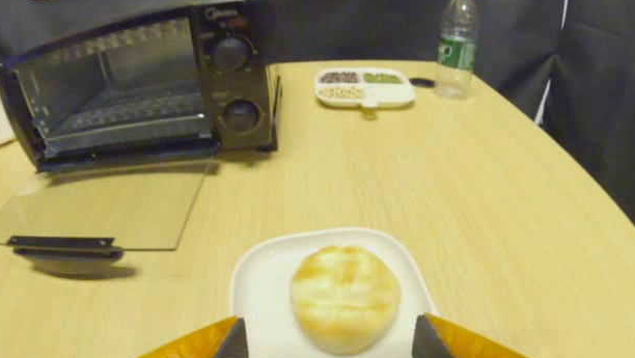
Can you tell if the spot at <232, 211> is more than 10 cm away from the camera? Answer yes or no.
yes

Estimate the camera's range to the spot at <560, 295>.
approximately 20.4 cm

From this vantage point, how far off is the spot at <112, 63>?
approximately 45.7 cm

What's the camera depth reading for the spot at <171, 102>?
approximately 39.2 cm

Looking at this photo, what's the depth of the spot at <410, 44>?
approximately 75.8 cm

